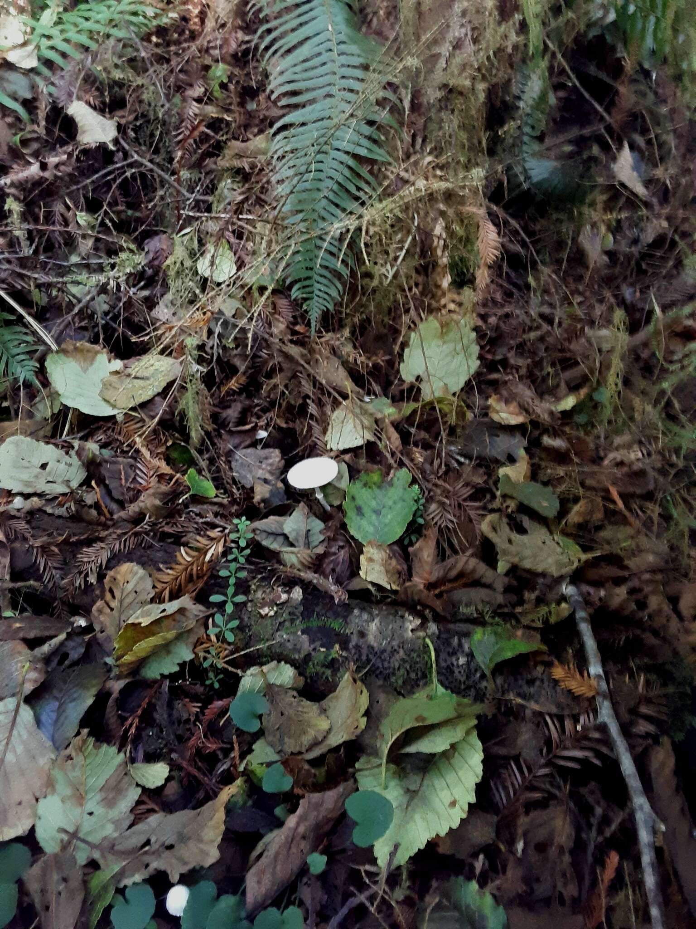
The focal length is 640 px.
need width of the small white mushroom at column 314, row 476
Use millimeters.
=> 37 mm.
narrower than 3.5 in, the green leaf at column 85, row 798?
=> Yes.
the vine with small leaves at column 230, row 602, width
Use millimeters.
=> 23 mm.
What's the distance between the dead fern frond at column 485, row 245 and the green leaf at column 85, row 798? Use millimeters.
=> 461 mm.
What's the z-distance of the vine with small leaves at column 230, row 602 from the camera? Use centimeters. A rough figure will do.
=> 43 cm.
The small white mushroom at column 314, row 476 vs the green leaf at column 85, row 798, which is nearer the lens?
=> The green leaf.
